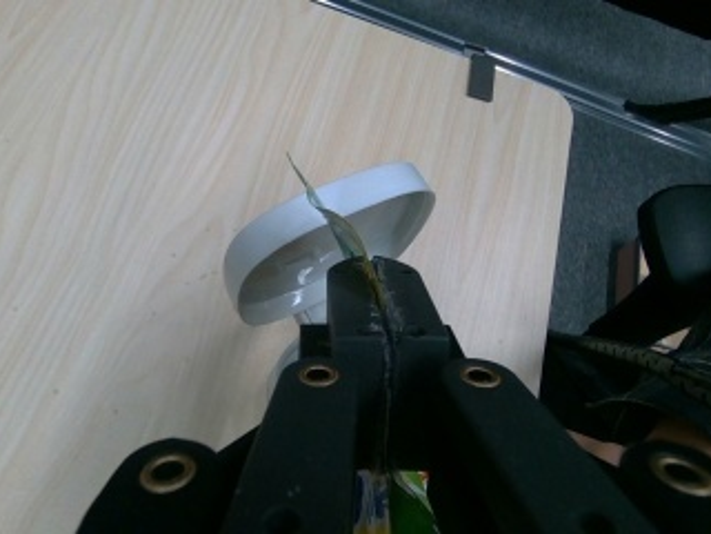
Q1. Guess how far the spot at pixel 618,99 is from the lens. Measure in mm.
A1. Somewhere near 1335 millimetres.

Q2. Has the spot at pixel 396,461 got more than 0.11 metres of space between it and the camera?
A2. No

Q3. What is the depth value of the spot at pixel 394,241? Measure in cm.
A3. I'd estimate 18.7 centimetres.

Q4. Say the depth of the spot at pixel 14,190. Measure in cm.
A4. Approximately 29.6 centimetres.

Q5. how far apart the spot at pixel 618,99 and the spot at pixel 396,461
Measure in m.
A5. Estimated: 1.514 metres.

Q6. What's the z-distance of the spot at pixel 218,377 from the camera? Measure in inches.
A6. Roughly 11.2 inches.

